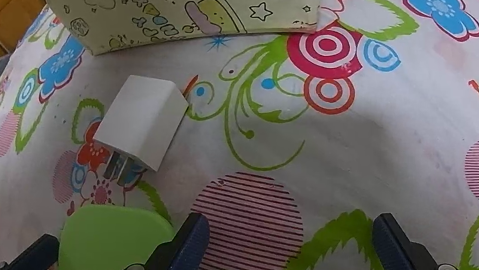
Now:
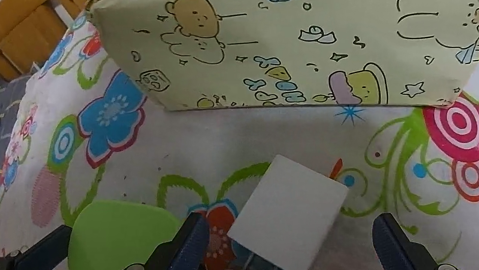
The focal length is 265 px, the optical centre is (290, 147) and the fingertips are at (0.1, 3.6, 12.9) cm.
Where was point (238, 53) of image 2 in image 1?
out of view
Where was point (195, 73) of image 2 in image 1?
[103, 18]
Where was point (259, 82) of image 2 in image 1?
[141, 19]
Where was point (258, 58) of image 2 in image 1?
out of view
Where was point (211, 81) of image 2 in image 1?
[113, 23]
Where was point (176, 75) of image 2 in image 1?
[91, 20]
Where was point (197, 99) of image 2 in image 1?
[108, 39]
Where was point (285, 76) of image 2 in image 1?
[155, 12]
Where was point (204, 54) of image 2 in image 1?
[103, 2]
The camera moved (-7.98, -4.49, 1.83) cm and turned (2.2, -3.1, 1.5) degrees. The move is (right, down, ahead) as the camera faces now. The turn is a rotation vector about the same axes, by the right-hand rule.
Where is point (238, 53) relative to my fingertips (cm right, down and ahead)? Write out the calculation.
In image 1: out of view, so can't triangulate
Depth ≈ 11.5 cm
Right of the camera ≈ -2.4 cm
Down from the camera ≈ -4.4 cm
Offset = (right, down, depth) - fingertips = (-2.4, -4.4, 11.5) - (0.1, 3.6, 12.9) = (-2.5, -8.0, -1.4) cm
Between the fingers? no
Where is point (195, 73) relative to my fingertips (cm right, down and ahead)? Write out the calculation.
In image 1: (103, 18)
Lens distortion: too large to triangulate
Depth ≈ 13.0 cm
Right of the camera ≈ -5.0 cm
Down from the camera ≈ -3.9 cm
Offset = (right, down, depth) - fingertips = (-5.0, -3.9, 13.0) - (0.1, 3.6, 12.9) = (-5.1, -7.5, 0.1) cm
Between the fingers? no
